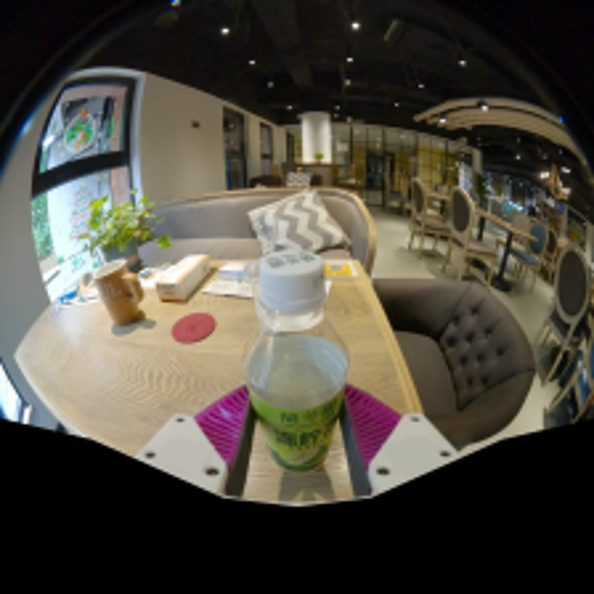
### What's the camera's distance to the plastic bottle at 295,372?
About 9.6 cm.

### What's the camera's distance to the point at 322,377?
About 9.7 cm.

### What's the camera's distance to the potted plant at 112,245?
About 54.1 cm.

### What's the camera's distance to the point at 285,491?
About 17.0 cm.

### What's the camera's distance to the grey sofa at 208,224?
About 152.7 cm.

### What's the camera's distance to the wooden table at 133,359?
About 32.3 cm.

